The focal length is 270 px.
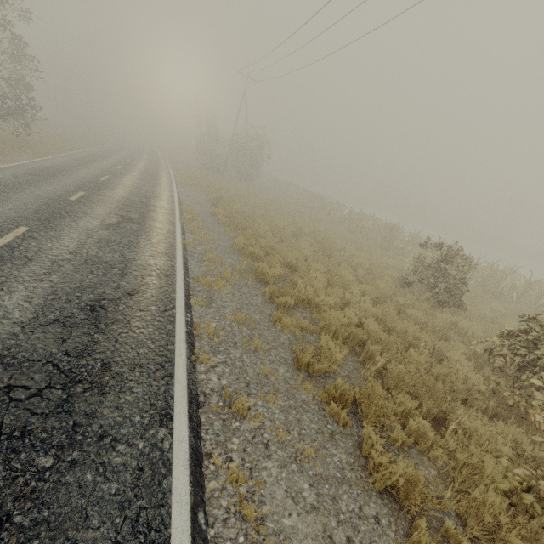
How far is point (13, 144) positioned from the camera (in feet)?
55.3

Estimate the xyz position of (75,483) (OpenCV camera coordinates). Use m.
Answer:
(-1.76, 1.89, 2.44)

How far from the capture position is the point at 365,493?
3230 mm

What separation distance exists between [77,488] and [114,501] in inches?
13.7

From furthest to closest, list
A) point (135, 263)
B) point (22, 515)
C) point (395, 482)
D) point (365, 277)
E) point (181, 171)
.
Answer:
point (181, 171)
point (365, 277)
point (135, 263)
point (395, 482)
point (22, 515)

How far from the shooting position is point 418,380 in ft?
16.8

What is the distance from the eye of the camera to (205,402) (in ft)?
12.3

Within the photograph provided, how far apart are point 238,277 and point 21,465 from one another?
588 cm

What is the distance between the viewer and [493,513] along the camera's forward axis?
9.70 ft

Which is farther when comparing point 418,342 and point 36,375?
point 418,342

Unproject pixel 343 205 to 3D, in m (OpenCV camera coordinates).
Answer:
(6.89, -6.40, 26.08)

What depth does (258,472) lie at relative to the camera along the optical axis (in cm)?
314

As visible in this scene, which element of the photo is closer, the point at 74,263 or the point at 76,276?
the point at 76,276

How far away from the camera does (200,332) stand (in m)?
5.11

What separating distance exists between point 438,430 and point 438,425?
0.46ft

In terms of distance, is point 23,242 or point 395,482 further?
point 23,242

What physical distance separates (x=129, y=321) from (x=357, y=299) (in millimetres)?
6291

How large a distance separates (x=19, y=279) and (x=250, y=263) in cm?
578

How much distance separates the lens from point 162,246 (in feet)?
26.6

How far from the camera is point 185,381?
387 cm

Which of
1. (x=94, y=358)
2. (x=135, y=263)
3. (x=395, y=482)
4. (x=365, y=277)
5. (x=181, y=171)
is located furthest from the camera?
(x=181, y=171)

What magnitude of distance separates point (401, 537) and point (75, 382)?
4086mm

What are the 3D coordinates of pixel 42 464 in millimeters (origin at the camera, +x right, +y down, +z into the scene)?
(-2101, 1765, 2494)
